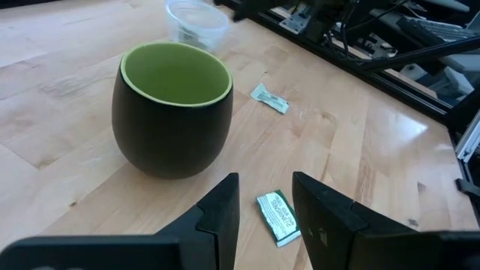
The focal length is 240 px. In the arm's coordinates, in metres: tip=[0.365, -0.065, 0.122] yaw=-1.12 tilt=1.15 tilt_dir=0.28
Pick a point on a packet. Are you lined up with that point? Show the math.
Packet: pixel (279, 217)
Where the gripper would land if lowered vertically: (198, 264)
Error right in the image: about 0.077 m
Error up in the image: about 0.051 m
Image right, in the arm's axes = (cos(yaw), sin(yaw)) = (cos(-1.12), sin(-1.12)) = (0.436, -0.900)
Image up, in the arm's axes = (-sin(yaw), cos(yaw)) = (0.900, 0.436)
Move = error right * image right + error up * image up = 0.077 * (0.436, -0.900) + 0.051 * (0.900, 0.436) = (0.079, -0.047) m
Goal = tip + move = (0.365, -0.065) + (0.079, -0.047) = (0.444, -0.112) m
Length of the move = sqrt(0.079^2 + (-0.047)^2) = 0.092 m
Lined up (within 0.02 m)? 0.092 >= 0.02, so no
